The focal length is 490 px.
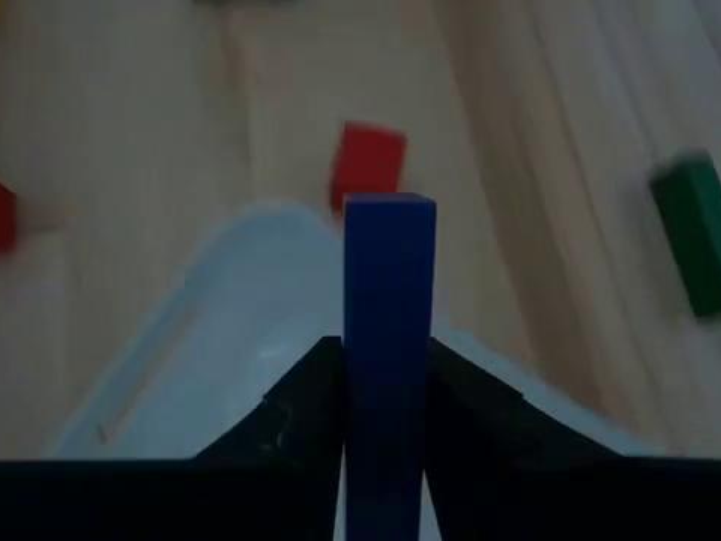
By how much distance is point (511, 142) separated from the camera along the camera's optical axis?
24.5 cm

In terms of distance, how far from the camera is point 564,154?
0.806 ft

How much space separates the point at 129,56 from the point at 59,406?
0.173m

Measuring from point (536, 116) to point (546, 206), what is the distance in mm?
48

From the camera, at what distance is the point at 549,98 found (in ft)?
0.831

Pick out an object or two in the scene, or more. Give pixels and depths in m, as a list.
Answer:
- green bar [705, 238]: 0.219 m
- blue bar [385, 325]: 0.080 m

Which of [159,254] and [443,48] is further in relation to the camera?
[443,48]

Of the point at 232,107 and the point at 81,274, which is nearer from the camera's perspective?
the point at 81,274

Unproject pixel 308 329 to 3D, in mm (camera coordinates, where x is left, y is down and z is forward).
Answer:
(23, 26, 214)

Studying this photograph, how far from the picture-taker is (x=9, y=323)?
0.206 metres

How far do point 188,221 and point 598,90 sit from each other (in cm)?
21.6

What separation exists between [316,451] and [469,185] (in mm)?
196

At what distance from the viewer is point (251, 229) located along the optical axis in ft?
0.736

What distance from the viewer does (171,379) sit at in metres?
0.205

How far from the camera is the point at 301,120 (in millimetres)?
240

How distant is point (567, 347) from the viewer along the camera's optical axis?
22.1cm

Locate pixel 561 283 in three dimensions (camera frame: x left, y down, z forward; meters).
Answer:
(-0.091, 0.006, 0.228)

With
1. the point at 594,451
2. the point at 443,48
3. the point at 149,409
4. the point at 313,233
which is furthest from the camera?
the point at 443,48
